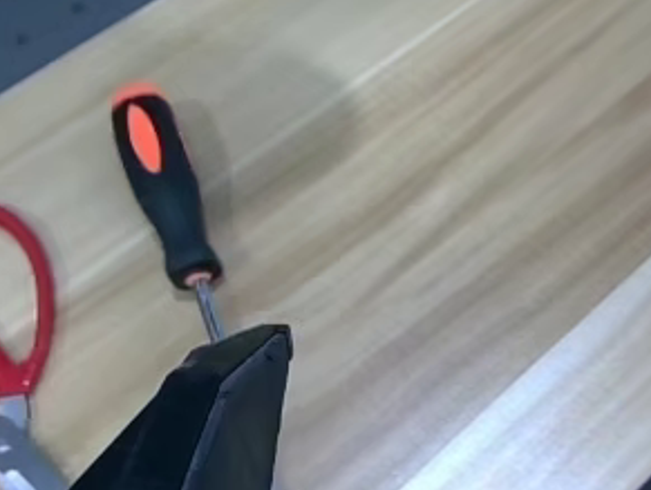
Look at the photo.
In this photo, does point <291, 231> lie less than 0.2 metres from the point the shot was taken from? Yes or no? no
Point <162, 314> or point <441, 446>: which one is farther away from the camera? Answer in a sentence. That would be point <162, 314>.
Give me the range from the camera to point <14, 238>. Give it in m. Tell me briefly. Roughly 0.346 metres.
Would you say point <450, 90> or point <151, 450> is farther from the camera? Answer in a sentence. I think point <450, 90>.
Work out how far point <106, 417> is from the camera's viewpoint. Give it in m. Tell me briefly. Close to 0.307 metres.
how far between point <450, 90> and point <14, 238>
Give it in m. Answer in a sentence. The distance is about 0.174 metres.
Estimate the true distance between point <151, 450> and point <162, 314>. Give it in m. Tell me briefly. 0.234 metres
